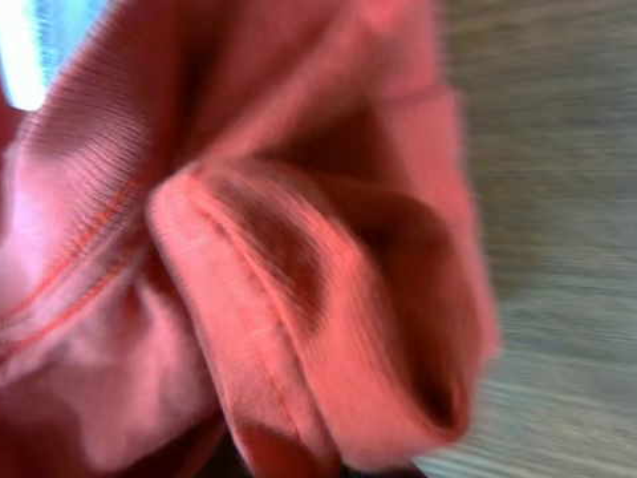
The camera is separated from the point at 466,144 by 117 mm.
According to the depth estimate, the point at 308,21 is 119 mm from the camera.
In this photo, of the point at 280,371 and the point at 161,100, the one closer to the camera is the point at 280,371.
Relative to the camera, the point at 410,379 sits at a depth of 84 mm.
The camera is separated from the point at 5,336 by 121 mm.
